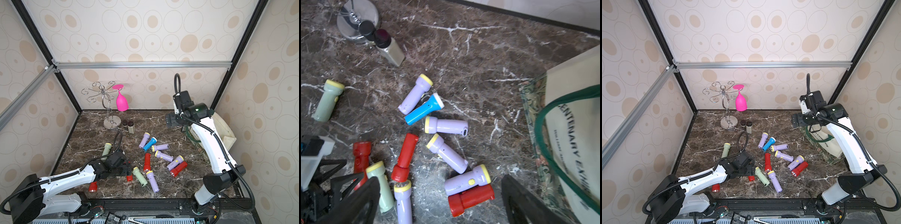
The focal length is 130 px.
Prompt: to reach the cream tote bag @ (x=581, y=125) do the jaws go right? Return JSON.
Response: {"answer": true}

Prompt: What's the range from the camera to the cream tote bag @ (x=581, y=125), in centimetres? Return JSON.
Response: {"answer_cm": 19.4}

